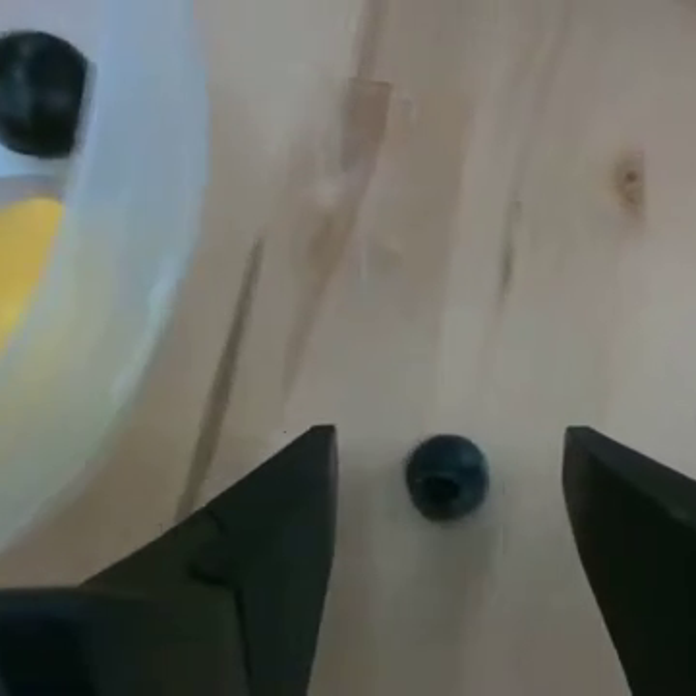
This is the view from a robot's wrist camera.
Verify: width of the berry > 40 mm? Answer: No.
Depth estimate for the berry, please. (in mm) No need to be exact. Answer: That's 118 mm.
